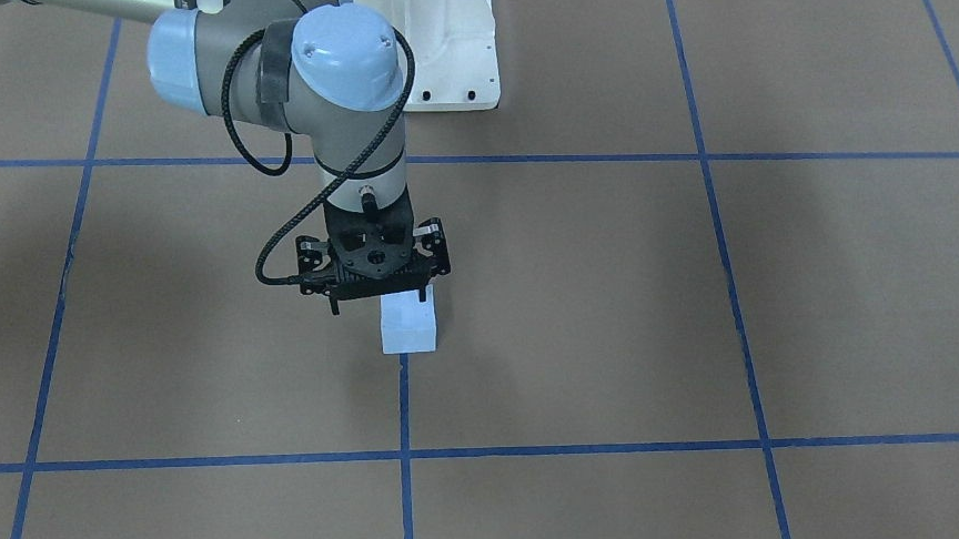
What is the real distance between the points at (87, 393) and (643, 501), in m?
0.620
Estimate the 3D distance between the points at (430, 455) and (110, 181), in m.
0.537
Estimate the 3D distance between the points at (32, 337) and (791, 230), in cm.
92.7
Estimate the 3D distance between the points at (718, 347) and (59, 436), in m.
0.745
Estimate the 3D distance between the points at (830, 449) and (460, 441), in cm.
41.5
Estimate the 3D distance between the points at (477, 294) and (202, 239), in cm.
34.1
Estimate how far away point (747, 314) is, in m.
0.926
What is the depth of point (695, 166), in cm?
101.5
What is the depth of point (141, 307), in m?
0.888
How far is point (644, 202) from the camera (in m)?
0.989
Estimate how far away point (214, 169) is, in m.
0.974
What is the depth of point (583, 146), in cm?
101.8
